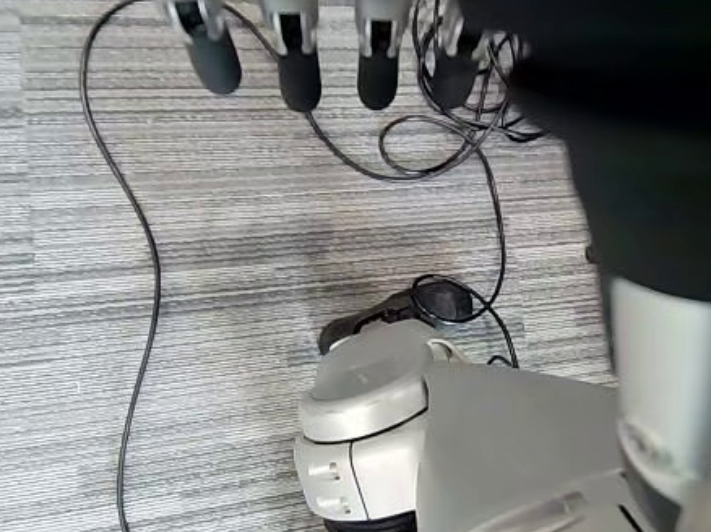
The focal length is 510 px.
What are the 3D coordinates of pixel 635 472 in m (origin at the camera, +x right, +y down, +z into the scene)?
(0.048, 0.036, 0.087)

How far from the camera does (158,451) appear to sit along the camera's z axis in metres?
0.623

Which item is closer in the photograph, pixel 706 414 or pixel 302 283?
pixel 706 414

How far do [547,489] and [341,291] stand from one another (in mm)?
516

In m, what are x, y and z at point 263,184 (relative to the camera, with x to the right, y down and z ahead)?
(-0.123, -0.110, 0.675)

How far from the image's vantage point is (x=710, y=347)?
0.225ft

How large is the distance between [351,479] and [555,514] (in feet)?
0.589

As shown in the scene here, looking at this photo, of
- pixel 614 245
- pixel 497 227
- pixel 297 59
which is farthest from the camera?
pixel 497 227

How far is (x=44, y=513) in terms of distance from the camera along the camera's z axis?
59.6 centimetres

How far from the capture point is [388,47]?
0.547 feet

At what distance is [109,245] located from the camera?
636mm

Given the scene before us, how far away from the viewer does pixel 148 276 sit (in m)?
0.640

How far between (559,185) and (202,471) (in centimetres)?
63.2

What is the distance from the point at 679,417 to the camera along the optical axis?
0.075 meters

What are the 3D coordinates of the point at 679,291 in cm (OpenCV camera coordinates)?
(4.3, 0.3, 6.7)

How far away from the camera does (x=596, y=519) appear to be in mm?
145

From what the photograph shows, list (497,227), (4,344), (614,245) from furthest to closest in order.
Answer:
(497,227) → (4,344) → (614,245)

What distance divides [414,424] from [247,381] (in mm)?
385

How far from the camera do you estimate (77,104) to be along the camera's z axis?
644 mm

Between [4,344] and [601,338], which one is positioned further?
[601,338]

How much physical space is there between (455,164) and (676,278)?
684 mm

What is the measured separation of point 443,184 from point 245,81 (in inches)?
12.02

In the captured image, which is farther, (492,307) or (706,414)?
(492,307)
